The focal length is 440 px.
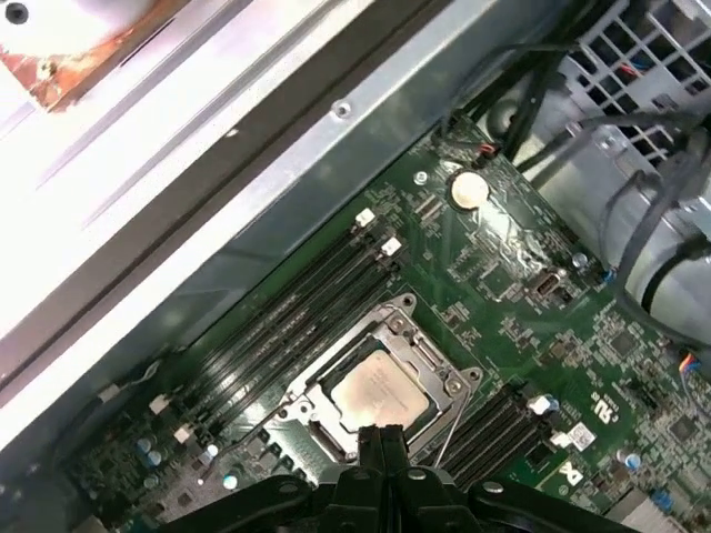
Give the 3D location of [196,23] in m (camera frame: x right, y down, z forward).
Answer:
(-0.098, -0.154, 0.272)

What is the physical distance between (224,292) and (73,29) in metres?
0.179

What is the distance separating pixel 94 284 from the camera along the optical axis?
9.8cm

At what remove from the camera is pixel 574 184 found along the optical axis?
26.3 centimetres

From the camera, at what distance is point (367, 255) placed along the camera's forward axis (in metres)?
0.245

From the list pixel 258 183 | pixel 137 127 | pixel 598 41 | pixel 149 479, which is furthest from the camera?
pixel 137 127

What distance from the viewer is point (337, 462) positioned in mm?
241

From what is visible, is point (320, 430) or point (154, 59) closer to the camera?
point (320, 430)

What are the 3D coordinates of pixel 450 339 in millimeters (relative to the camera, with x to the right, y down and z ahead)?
(54, 38, 247)

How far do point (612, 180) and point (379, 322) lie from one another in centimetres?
16.5

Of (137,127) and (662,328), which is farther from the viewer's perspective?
(137,127)

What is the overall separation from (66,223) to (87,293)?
0.213 m

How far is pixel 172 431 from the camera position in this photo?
0.243 metres

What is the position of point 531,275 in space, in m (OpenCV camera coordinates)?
(0.100, 0.003, 0.248)

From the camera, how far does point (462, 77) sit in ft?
0.669

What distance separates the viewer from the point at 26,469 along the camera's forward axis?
0.614 feet

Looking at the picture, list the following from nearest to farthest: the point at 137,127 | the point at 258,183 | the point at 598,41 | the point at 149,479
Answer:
1. the point at 258,183
2. the point at 598,41
3. the point at 149,479
4. the point at 137,127

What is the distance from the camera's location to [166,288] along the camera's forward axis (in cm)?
9.9

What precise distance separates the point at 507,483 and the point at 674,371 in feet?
0.656

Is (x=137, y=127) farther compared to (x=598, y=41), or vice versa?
(x=137, y=127)

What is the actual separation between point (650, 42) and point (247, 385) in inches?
10.33

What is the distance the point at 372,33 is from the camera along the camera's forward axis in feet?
0.320

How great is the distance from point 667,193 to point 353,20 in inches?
6.13
